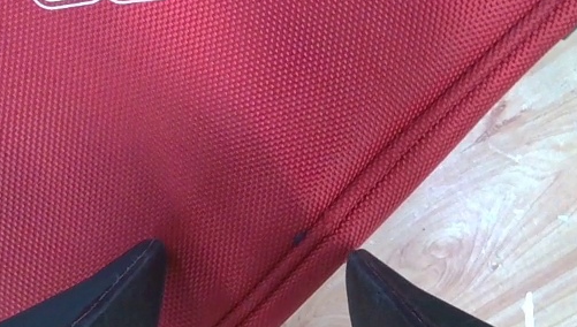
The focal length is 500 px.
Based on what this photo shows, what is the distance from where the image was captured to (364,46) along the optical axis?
0.454 feet

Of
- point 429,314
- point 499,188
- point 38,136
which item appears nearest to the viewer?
point 429,314

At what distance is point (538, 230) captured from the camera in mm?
241

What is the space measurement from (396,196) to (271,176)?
3.8 cm

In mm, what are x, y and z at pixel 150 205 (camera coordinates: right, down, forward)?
(-40, 12, 140)

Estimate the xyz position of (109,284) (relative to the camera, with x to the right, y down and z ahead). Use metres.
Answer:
(-0.038, 0.026, 0.102)

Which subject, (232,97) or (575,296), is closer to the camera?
(232,97)

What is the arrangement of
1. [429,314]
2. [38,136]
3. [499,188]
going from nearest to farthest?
[429,314], [38,136], [499,188]

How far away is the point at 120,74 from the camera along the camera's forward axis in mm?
136

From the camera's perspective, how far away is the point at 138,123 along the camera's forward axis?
0.138 metres

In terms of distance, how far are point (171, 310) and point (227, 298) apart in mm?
17

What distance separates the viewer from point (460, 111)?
144 millimetres

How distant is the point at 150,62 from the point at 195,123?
2.0cm

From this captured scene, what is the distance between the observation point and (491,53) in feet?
0.469

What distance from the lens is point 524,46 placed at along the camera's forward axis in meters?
0.143

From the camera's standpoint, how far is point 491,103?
148 millimetres

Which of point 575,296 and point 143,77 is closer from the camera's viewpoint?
point 143,77

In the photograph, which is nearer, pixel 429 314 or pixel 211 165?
pixel 429 314

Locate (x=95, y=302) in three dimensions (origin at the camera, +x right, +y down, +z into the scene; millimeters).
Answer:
(-37, 27, 92)

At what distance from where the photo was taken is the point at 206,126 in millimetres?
138
